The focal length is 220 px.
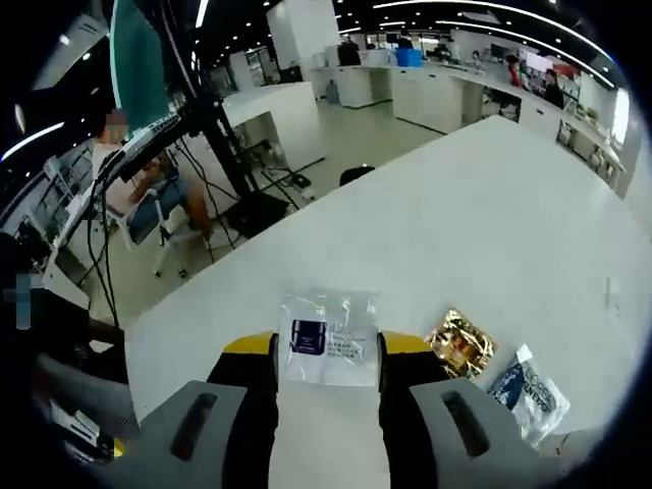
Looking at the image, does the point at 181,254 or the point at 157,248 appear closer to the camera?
the point at 181,254

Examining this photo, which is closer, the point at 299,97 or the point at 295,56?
the point at 299,97

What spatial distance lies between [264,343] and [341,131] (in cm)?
263.6

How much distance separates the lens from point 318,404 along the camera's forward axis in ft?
0.45

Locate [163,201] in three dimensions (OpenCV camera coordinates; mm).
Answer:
(-985, -235, 1005)

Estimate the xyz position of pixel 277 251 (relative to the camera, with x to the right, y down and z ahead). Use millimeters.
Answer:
(-60, 13, 252)

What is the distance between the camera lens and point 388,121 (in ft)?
7.88

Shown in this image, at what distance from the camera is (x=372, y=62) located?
2215mm

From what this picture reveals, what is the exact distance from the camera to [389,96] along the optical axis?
3.01 m

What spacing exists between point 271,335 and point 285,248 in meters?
0.16

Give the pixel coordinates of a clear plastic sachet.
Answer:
[328,339]

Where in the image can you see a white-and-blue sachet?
(530, 391)

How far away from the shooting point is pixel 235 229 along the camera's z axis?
1.44 meters

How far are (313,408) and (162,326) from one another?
0.21 m

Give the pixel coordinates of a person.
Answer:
(143, 183)

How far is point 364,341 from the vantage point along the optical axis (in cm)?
12.0

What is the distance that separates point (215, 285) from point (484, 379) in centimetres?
29.9

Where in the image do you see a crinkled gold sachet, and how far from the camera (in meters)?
(460,344), 0.143 meters

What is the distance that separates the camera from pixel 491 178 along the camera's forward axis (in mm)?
272

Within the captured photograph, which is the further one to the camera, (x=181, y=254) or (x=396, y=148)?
(x=396, y=148)

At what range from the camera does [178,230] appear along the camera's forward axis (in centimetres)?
151.2
